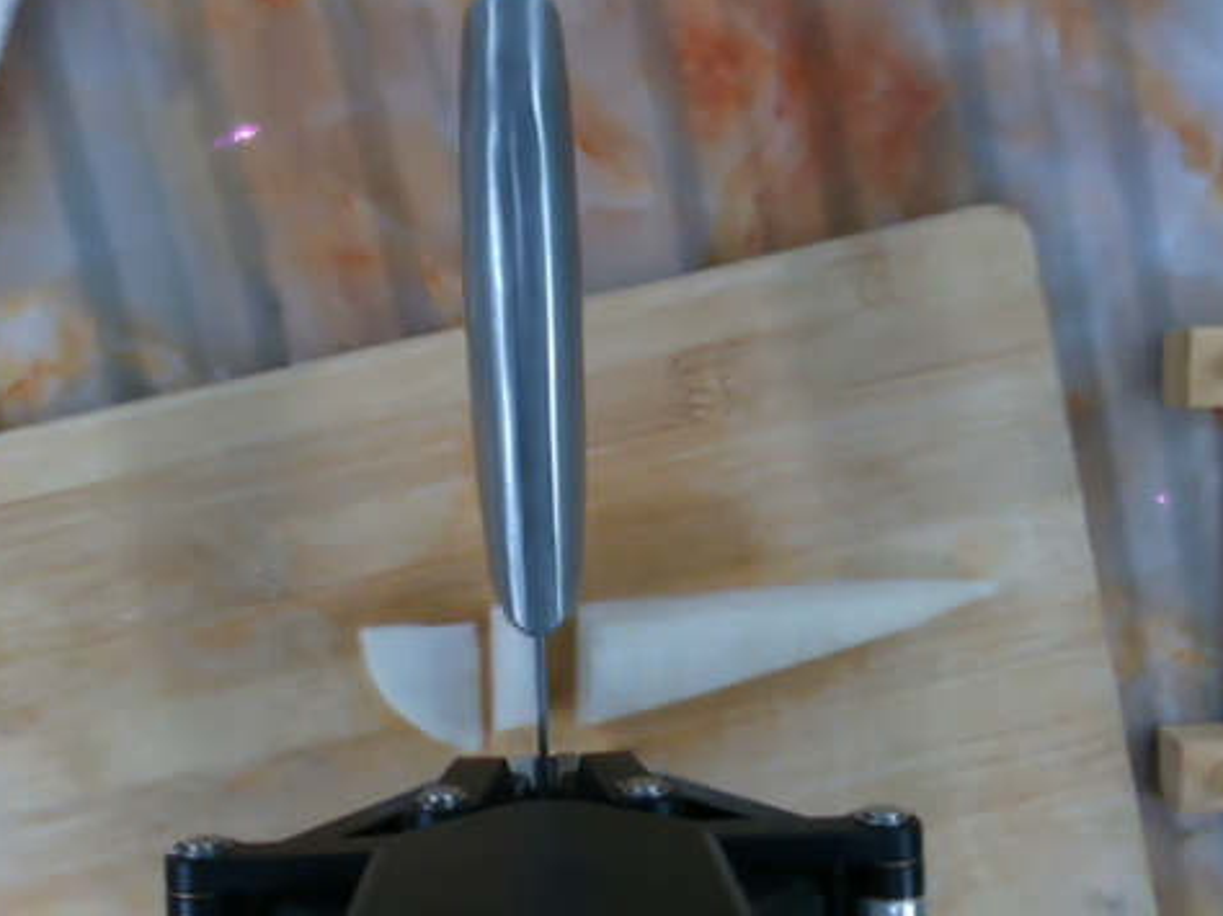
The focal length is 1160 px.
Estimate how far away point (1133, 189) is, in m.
0.322
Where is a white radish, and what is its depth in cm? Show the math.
Position in the image: (666, 646)
Endpoints: (579, 667), (927, 580)
Size in the image = sqrt((927 - 579)^2 + (667 - 580)^2) = 359 px
True size ≈ 9.9 cm
Depth = focal length * true size / size in the image = 1160 * 9.9 / 359 = 32.0 cm
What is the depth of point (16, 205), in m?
0.317
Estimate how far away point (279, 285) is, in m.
0.320
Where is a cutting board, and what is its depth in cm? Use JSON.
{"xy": [94, 581], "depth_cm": 31.1}
